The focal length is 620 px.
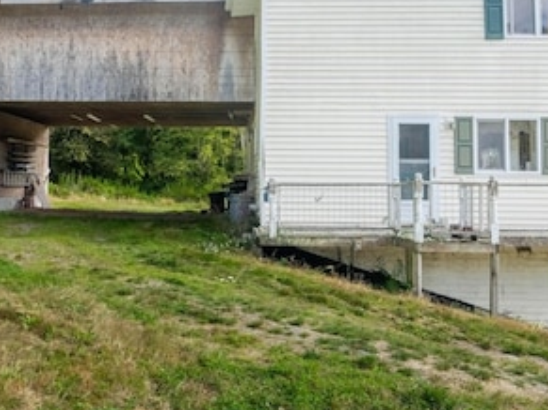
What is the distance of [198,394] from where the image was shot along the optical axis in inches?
183

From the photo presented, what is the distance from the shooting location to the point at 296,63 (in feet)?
42.1

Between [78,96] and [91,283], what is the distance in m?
8.40

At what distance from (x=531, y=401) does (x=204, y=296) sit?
373 centimetres

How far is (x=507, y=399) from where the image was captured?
221 inches

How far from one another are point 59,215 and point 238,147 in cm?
2483

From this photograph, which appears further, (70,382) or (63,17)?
(63,17)

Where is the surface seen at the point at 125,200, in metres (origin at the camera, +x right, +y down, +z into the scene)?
(-8.03, -0.25, 32.46)

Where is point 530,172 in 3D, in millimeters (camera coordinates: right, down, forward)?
(5017, -715, 13264)

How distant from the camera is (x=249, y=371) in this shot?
205 inches

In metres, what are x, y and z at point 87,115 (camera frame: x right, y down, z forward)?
(-5.68, -2.71, 18.01)

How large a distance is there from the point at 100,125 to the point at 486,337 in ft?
52.8

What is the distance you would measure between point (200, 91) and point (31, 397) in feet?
38.4

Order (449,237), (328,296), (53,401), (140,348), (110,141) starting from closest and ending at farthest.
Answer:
(53,401)
(140,348)
(328,296)
(449,237)
(110,141)

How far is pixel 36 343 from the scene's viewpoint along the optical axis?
5012mm

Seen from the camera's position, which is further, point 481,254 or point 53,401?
point 481,254

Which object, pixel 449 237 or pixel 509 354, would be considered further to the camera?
pixel 449 237

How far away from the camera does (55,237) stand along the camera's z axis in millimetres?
11660

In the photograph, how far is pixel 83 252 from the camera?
1003 centimetres

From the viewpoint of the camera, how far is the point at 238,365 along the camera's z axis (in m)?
5.28

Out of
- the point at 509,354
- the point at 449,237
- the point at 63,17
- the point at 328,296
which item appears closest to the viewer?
the point at 509,354

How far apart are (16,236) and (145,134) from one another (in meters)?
24.6

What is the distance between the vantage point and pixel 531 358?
7588mm
